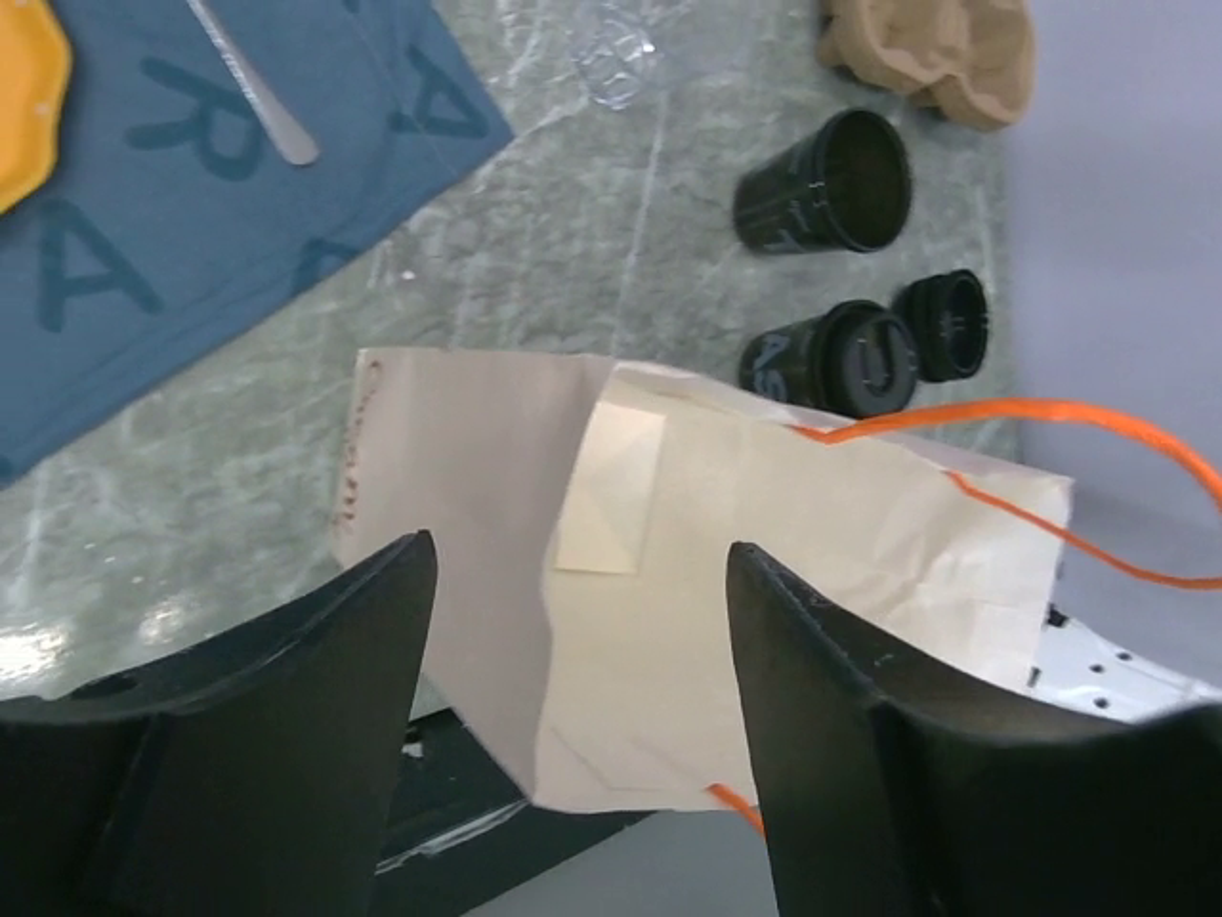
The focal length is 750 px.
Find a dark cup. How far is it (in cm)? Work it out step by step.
Location: (783, 205)
Edge pixels: (738, 183), (908, 179)
Apparent size = √((908 - 738)² + (183 - 179)²) = 170 px
Actual size ≈ 11.3 cm
Distance from the camera = focal length × actual size / apparent size = 750 × 11.3 / 170 = 49.9 cm
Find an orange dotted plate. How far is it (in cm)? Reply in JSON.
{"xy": [35, 56], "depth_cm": 31.6}
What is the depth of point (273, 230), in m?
0.381
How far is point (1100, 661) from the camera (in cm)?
47.4
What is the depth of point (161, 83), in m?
0.352
